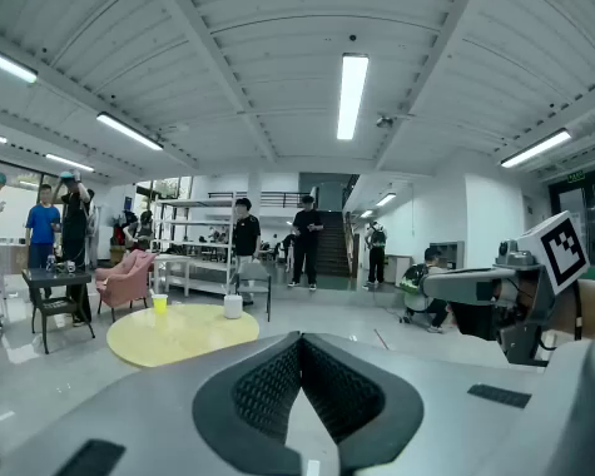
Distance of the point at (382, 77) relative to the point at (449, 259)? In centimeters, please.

294.9 centimeters

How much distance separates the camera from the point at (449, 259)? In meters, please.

2.747 meters

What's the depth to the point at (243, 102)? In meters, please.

2.103 meters

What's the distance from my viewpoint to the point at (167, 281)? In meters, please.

3.334 meters

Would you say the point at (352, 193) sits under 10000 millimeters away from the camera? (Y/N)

Y

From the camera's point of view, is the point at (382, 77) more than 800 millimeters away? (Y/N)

Y

